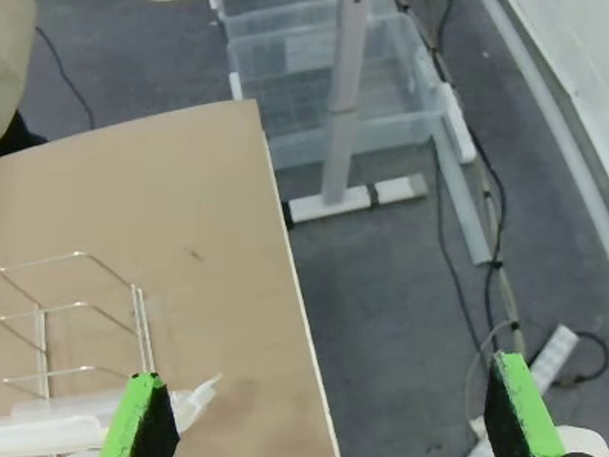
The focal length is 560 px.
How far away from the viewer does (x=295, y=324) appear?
42.9 centimetres

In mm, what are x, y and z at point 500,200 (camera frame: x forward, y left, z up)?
(1619, -594, 90)

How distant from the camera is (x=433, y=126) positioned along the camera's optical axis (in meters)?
1.701

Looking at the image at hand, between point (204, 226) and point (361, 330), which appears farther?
point (361, 330)

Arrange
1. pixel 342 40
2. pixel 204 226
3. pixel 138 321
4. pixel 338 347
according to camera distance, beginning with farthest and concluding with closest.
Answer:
pixel 338 347, pixel 342 40, pixel 204 226, pixel 138 321

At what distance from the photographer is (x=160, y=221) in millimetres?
470

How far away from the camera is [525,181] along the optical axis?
64.85 inches

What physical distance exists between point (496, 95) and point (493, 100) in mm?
26

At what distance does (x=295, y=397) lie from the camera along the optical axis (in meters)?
0.402

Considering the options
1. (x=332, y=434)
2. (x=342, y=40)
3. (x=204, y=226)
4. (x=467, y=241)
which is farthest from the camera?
(x=467, y=241)

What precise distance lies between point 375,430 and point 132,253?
3.456 feet

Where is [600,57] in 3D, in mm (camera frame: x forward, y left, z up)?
(1409, -849, 509)

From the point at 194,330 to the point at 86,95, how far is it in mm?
1532

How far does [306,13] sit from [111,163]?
1.453m

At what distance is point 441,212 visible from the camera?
1.607 meters

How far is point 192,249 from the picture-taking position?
45.8 cm

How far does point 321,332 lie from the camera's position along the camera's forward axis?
1.451 meters

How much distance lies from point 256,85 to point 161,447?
5.335ft

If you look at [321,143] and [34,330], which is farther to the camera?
[321,143]

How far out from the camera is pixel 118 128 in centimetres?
51.6

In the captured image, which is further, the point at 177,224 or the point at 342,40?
the point at 342,40

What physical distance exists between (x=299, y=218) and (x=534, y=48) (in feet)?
3.575

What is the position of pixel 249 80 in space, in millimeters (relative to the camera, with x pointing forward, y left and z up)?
(1679, 174, 457)
